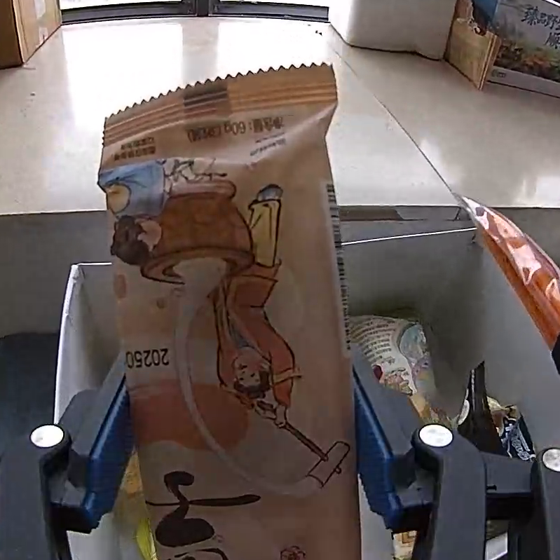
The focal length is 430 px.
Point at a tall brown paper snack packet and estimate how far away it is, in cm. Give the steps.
Location: (230, 317)
Edge pixels: (127, 377), (350, 357)
Apparent size = √((350 - 127)² + (377 - 357)²) = 224 px
True size ≈ 5.3 cm
Distance = focal length × true size / apparent size = 430 × 5.3 / 224 = 10.2 cm
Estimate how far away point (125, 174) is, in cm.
11.1
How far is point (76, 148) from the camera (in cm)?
32.2
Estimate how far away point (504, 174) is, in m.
0.339
